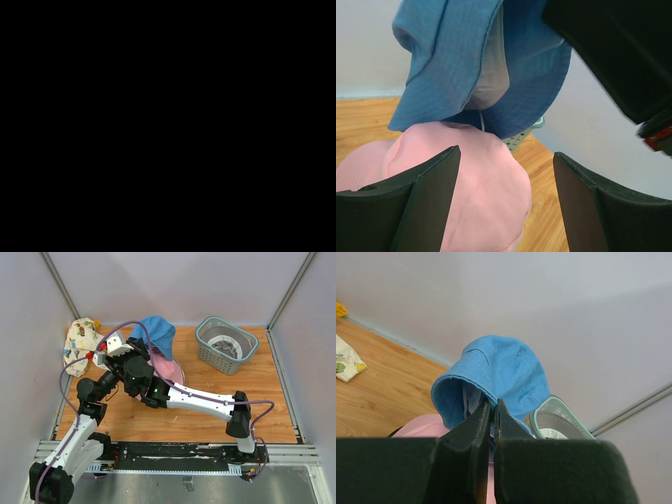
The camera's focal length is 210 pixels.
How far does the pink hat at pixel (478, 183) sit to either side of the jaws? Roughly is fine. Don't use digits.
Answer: Left by three centimetres.
